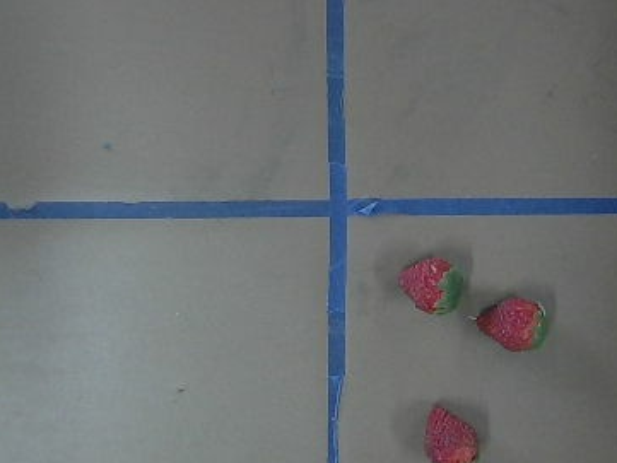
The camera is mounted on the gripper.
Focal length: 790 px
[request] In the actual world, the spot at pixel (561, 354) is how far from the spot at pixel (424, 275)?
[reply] 0.105 meters
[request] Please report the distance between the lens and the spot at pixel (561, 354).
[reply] 0.475 meters
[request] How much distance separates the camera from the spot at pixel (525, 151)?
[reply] 0.459 meters
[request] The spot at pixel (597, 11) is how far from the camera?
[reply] 0.448 meters
